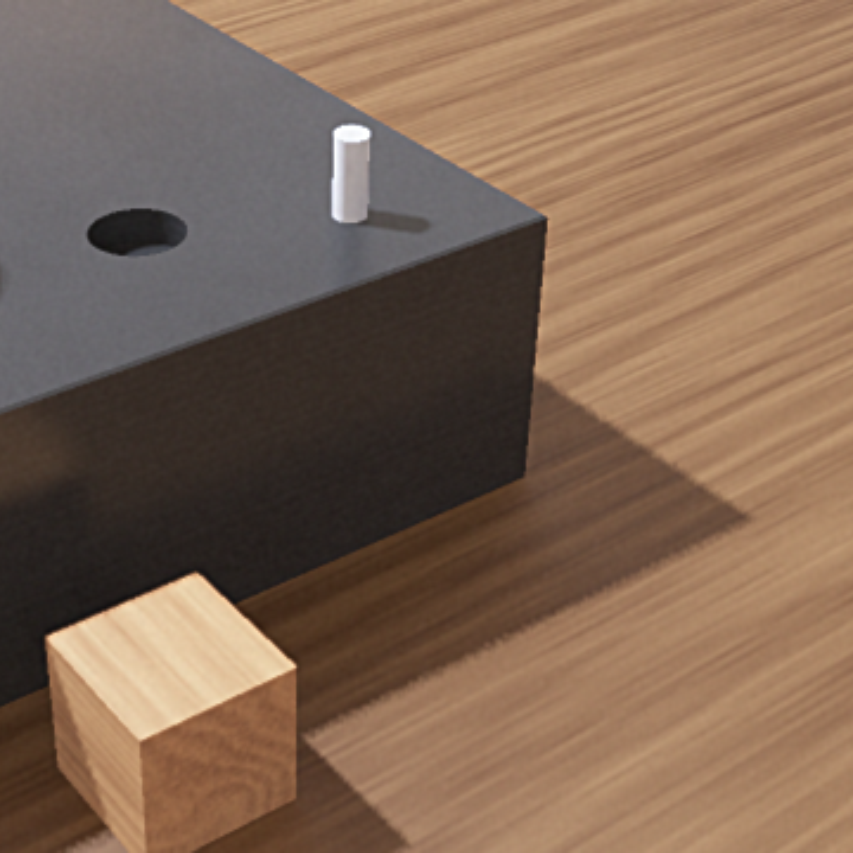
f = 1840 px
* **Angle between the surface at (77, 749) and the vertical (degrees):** 0
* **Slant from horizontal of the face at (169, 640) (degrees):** 0
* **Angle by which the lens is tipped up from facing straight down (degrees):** 56
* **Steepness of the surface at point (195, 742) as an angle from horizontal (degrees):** 90
